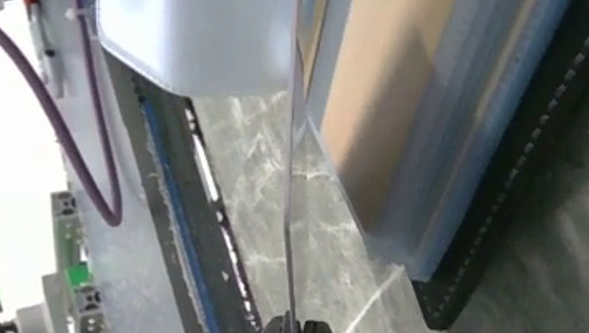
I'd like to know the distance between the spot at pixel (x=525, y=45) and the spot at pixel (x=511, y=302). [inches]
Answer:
Going straight from the spot at pixel (x=525, y=45) to the spot at pixel (x=511, y=302) covers 2.2 in.
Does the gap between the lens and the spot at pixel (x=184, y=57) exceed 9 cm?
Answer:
yes
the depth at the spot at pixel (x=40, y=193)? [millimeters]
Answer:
The distance between the lens and the spot at pixel (x=40, y=193) is 2838 mm.
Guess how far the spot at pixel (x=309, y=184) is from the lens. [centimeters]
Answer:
The spot at pixel (x=309, y=184) is at a depth of 22.7 cm.
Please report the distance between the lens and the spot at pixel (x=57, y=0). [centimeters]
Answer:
The z-distance from the camera to the spot at pixel (x=57, y=0) is 66.9 cm.
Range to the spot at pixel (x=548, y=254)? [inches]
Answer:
From the viewpoint of this photo, the spot at pixel (x=548, y=254) is 5.2 in away.
